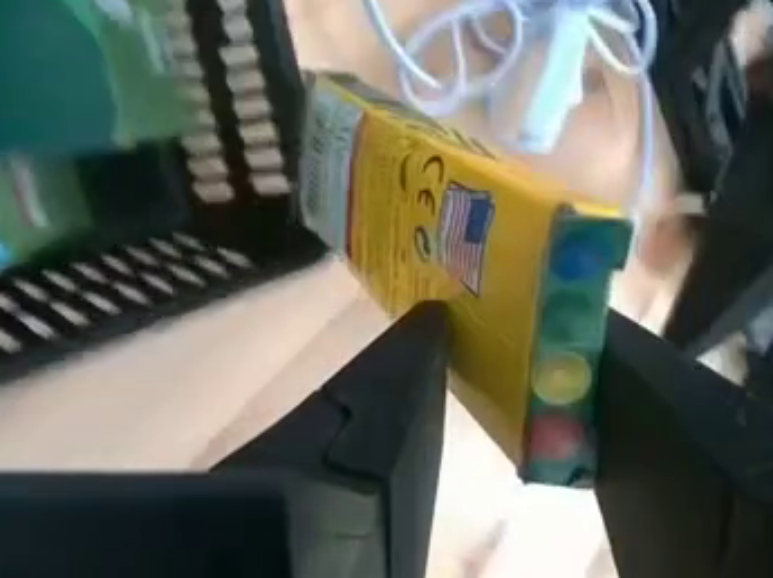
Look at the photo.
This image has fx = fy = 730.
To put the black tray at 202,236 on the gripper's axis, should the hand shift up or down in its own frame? Down.
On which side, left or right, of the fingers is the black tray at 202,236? Left.
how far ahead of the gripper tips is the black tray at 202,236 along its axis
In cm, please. Roughly 8.2 cm.
